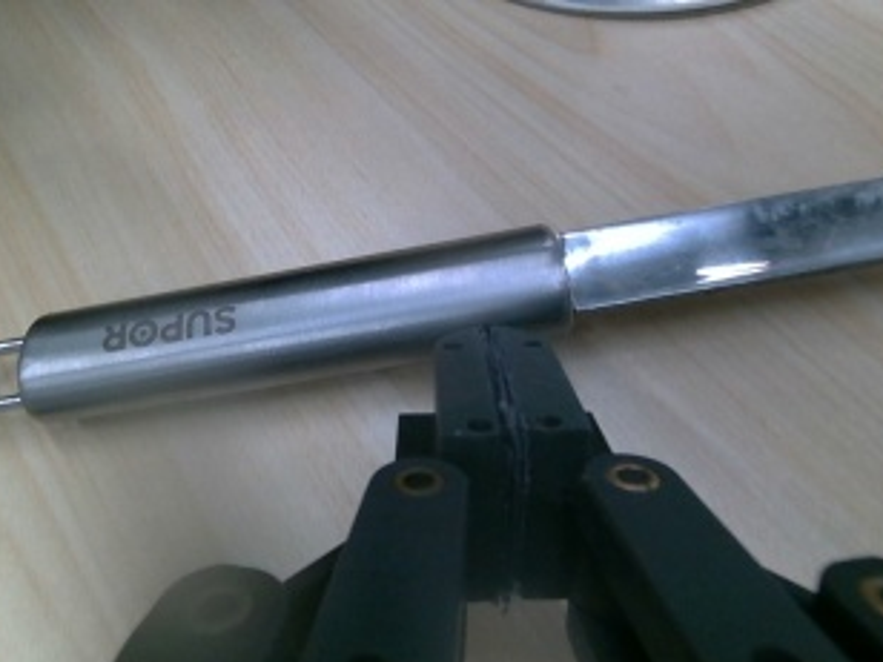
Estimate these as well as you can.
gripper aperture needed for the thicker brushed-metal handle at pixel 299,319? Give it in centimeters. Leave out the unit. 2.0
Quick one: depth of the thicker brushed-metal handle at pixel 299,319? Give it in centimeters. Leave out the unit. 11.1
